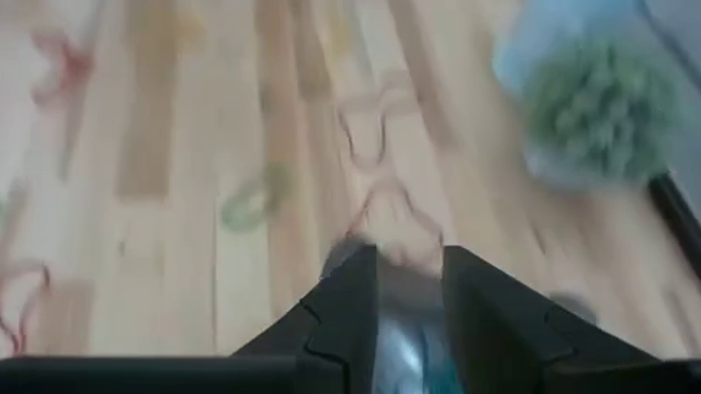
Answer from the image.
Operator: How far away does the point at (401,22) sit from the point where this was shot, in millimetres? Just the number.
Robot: 601
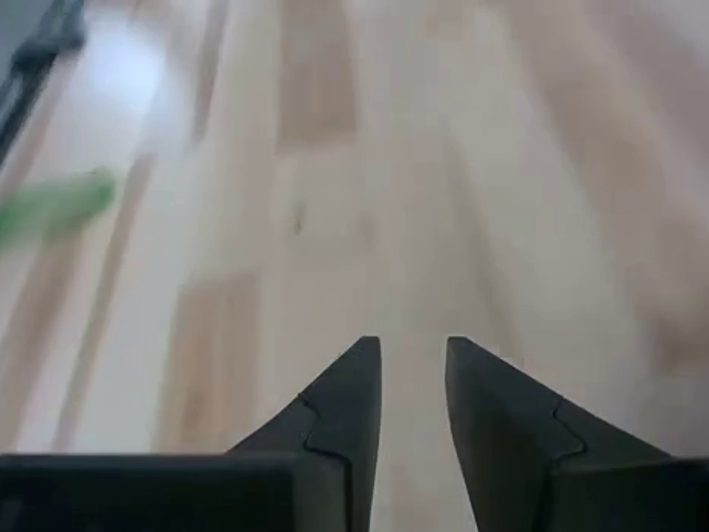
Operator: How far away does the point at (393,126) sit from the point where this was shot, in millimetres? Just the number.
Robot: 260
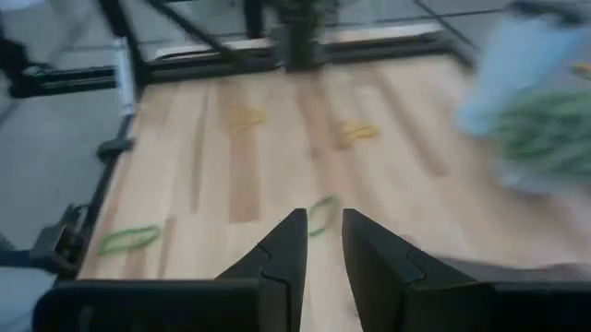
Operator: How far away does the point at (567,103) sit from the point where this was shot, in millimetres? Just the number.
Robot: 361
